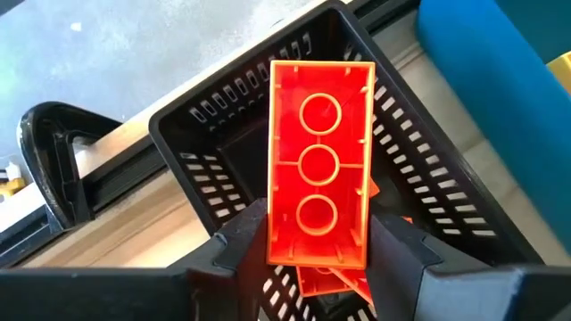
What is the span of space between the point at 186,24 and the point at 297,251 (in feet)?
3.978

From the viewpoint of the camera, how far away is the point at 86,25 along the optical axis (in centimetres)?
112.8

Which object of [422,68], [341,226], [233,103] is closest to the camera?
[341,226]

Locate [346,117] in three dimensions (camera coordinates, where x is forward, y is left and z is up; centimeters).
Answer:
(9.2, -1.9, 1.5)

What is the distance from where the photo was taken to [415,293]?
61mm

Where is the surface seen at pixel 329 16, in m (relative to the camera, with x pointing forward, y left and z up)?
(0.141, -0.021, 0.072)

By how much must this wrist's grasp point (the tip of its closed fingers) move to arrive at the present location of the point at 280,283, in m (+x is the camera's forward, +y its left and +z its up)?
(0.043, 0.014, -0.045)

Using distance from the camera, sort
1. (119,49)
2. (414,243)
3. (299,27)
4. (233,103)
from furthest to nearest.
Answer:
(119,49) > (233,103) > (299,27) > (414,243)

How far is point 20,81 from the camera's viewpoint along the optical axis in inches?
44.14

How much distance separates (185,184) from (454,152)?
122mm

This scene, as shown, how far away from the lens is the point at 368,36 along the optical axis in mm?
136

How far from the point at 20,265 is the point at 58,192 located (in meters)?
0.077

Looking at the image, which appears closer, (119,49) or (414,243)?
(414,243)

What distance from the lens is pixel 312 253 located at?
91mm

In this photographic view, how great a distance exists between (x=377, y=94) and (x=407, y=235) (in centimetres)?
9.2

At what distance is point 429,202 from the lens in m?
0.161

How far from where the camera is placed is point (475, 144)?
176mm

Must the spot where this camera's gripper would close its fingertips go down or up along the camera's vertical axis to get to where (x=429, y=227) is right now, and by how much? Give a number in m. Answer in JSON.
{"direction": "down", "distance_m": 0.019}

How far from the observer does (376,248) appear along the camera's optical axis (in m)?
0.080

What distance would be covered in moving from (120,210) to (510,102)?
0.234 meters

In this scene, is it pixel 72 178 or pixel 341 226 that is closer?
pixel 341 226

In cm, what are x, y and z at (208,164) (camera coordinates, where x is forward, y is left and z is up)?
(16.5, 4.5, -0.1)

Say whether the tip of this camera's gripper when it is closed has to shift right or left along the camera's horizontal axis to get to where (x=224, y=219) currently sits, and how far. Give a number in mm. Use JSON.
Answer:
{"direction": "left", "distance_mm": 41}

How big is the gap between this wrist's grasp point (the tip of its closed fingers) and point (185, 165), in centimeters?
7.0

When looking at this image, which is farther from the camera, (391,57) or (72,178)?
(391,57)

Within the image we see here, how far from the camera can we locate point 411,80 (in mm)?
185

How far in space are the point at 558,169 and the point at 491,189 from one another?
0.039m
